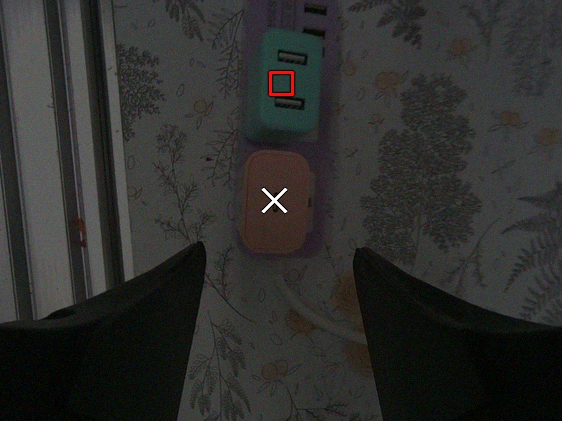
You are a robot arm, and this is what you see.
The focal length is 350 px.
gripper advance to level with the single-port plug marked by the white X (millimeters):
13
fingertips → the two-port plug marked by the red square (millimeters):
70
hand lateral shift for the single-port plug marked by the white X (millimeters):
2 to the left
